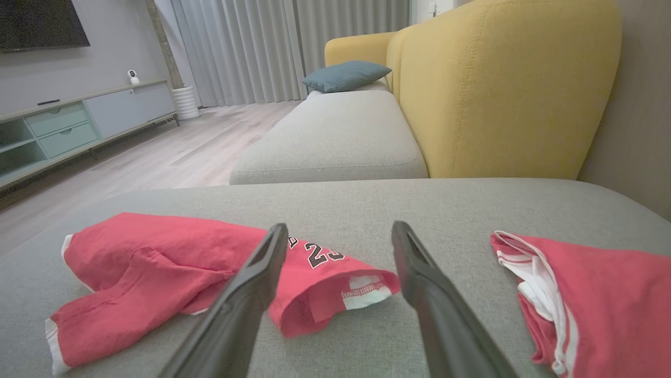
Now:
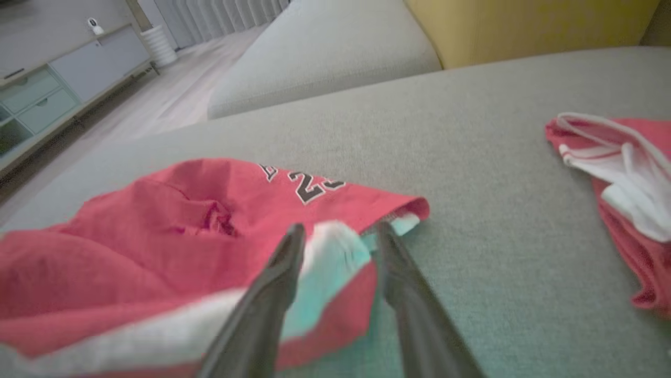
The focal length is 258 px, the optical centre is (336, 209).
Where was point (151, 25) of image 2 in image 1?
[182, 84]
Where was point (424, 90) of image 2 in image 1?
[411, 194]
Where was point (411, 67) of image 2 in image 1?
[403, 168]
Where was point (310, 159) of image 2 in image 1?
[324, 233]
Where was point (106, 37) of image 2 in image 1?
[141, 87]
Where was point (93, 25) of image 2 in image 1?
[132, 76]
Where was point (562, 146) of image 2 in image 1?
[498, 251]
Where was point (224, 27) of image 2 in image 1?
[246, 97]
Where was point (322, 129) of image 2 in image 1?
[334, 212]
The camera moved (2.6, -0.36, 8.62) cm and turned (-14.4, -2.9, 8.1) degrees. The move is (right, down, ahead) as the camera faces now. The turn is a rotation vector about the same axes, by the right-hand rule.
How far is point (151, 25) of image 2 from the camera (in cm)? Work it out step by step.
Same point in image 1: (182, 84)
Lens distortion: too large to triangulate
Estimated depth ≈ 268.7 cm
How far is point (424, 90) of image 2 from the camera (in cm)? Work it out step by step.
Same point in image 1: (411, 194)
Lens distortion: small
With the camera's turn undone = (411, 194) rotated by (14.4, 2.9, -8.1) degrees = (422, 113)
Parallax in y = 113 - 90 = 23 px
Pixels from centre = 113 - 209 = -96 px
Depth = (focal length * move down - pixels from centre * move ahead) / parallax = (258 * (-0.36) - (-96) * 8.62) / 23 = (-92.88 - (-827.52)) / 23 = 734.64 / 23 = 31.9 cm
